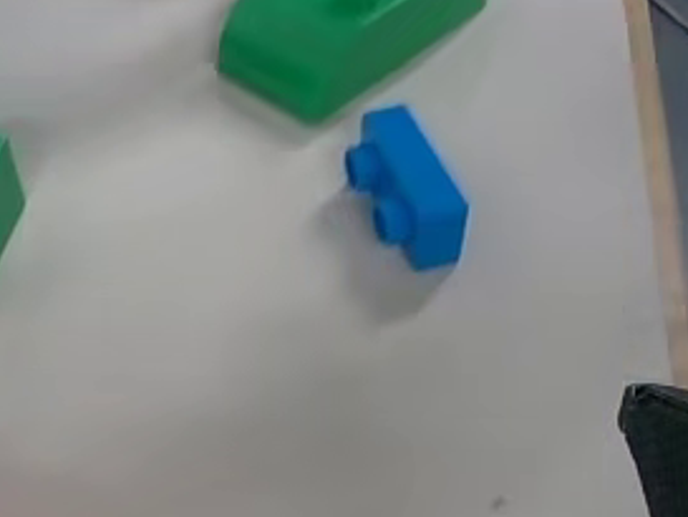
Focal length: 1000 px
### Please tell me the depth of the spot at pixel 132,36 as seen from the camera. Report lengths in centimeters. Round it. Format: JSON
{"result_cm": 25}

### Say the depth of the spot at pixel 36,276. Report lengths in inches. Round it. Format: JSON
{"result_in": 8}

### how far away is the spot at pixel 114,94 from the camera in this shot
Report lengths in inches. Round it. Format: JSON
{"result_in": 9}

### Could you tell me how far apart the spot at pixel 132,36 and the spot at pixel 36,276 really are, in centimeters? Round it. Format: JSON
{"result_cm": 8}

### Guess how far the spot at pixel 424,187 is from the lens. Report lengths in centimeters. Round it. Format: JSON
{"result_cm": 19}

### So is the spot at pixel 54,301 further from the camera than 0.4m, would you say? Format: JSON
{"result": false}

